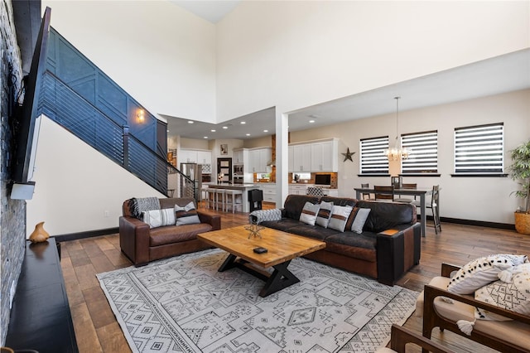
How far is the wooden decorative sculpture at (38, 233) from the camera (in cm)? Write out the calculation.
Opposite edges: (28, 239), (47, 232)
Actual size ≈ 25.3 cm
Size in the image = √((47 − 28)² + (239 − 232)²) = 20 px
Focal length ≈ 240 px
Distance = focal length × actual size ÷ size in the image = 240 × 25.3 ÷ 20 = 303.6 cm
